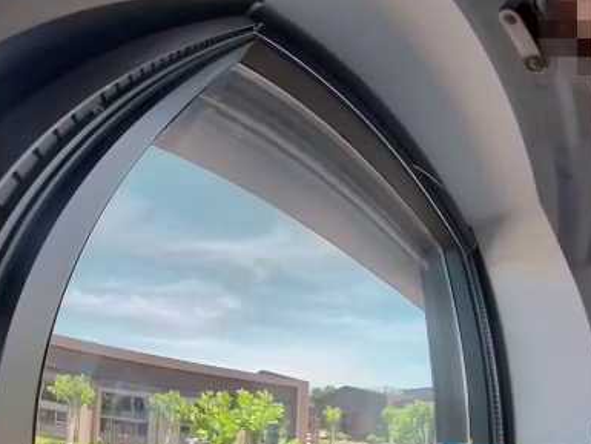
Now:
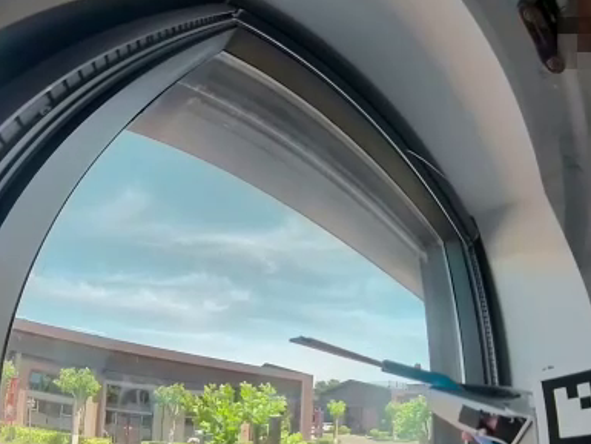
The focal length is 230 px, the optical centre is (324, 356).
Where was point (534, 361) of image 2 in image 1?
[533, 366]
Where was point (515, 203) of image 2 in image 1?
[511, 212]
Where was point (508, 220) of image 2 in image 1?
[505, 228]
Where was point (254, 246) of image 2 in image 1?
[249, 253]
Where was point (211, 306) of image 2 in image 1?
[205, 313]
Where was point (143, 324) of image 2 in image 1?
[138, 331]
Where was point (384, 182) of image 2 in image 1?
[381, 189]
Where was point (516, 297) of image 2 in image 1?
[511, 305]
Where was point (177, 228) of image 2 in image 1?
[173, 234]
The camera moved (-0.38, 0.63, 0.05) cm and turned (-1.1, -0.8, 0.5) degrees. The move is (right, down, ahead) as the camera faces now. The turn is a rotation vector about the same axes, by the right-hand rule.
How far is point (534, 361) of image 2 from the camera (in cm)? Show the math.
Same point in image 1: (533, 366)
Lens distortion: too large to triangulate
Depth ≈ 47.6 cm
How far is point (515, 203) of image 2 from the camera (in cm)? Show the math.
Same point in image 1: (511, 212)
Lens distortion: too large to triangulate
Depth ≈ 52.8 cm
